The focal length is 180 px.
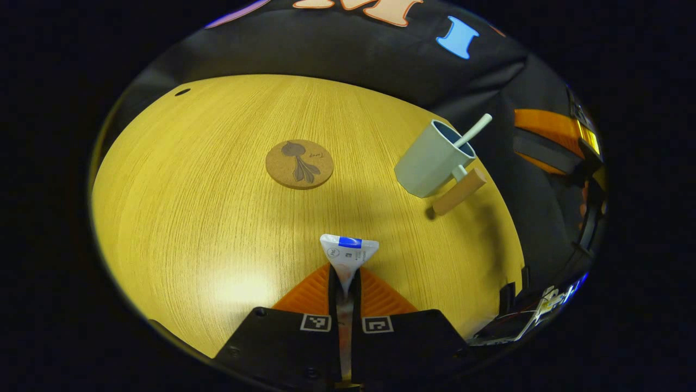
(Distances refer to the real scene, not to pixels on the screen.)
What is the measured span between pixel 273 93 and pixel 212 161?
25.6 cm

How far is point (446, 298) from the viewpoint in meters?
0.159

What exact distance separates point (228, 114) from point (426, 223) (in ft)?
1.243

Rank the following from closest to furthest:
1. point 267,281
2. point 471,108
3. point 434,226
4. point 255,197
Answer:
point 267,281 < point 255,197 < point 434,226 < point 471,108

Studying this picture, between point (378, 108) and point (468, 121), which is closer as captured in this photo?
point (378, 108)

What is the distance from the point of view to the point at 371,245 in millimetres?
136

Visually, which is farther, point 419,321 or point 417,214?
point 417,214

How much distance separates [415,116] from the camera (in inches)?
18.48

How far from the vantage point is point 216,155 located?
16.8cm

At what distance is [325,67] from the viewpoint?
416mm

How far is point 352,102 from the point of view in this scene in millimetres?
379

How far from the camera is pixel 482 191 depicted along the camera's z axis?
1.118ft

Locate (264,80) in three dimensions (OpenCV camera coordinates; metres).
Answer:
(-0.235, -0.372, 0.332)

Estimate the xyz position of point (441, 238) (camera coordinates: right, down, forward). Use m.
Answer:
(0.127, 0.062, 0.211)

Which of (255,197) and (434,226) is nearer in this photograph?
(255,197)

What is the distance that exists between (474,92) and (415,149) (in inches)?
29.32

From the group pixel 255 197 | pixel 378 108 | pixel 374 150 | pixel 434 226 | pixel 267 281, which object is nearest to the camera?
pixel 267 281

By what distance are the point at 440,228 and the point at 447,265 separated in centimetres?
6.0

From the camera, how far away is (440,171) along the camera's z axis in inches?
7.32

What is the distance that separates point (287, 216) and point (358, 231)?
0.245ft

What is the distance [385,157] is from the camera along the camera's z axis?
10.76 inches

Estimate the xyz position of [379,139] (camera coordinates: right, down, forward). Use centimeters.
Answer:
(5.7, -12.5, 30.2)

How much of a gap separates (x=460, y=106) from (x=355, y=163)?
728 millimetres
